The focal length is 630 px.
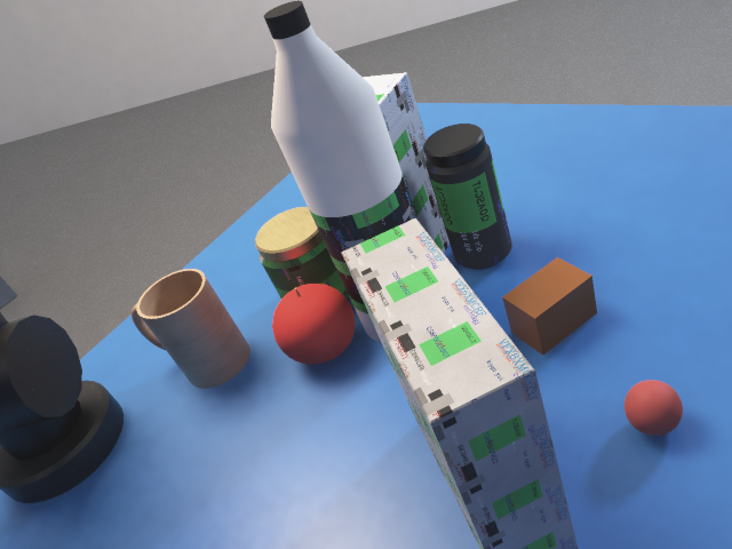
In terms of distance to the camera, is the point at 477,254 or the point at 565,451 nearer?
the point at 565,451

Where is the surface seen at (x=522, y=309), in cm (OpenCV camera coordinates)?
(13.3, 3.0, 52.9)

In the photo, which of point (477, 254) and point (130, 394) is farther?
point (130, 394)

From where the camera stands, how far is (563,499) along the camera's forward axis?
35.9cm

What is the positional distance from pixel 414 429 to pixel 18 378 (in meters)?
0.335

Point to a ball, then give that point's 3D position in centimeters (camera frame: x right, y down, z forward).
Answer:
(653, 407), at (20.1, 9.3, 42.8)

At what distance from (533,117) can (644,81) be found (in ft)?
4.989

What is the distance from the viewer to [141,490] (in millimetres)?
581

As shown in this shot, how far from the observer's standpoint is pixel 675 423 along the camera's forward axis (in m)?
0.431

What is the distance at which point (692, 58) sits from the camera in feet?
7.021

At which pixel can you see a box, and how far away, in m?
(466, 390), 0.297 m

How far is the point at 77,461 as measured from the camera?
60.1 cm

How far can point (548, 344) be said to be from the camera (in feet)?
1.773

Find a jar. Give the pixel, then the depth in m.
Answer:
[468,195], 0.594 m

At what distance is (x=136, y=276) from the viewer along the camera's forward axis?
222.1 centimetres

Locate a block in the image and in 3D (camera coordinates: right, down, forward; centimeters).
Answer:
(550, 304), at (15.6, 2.6, 52.2)

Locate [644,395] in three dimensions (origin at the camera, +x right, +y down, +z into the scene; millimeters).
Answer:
(197, 85, 435)

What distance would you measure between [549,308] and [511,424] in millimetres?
231

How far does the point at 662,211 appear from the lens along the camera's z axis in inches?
24.95

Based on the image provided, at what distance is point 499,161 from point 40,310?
76.91 inches

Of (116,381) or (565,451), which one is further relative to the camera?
(116,381)
